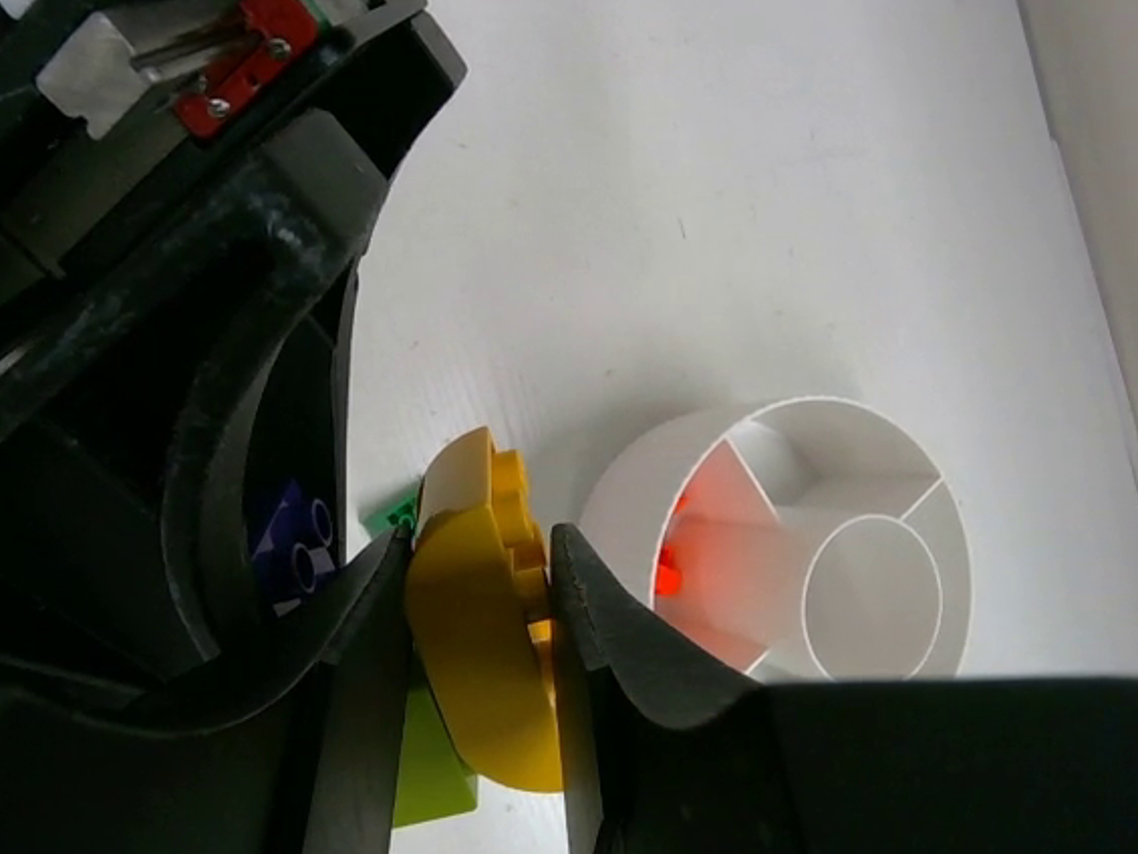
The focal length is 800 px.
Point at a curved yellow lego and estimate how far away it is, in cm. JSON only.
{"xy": [478, 583], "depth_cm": 12.8}
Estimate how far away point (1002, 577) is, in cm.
45.1
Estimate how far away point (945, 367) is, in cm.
44.2
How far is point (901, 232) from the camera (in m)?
0.435
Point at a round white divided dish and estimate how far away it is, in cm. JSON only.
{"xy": [814, 534], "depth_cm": 27.1}
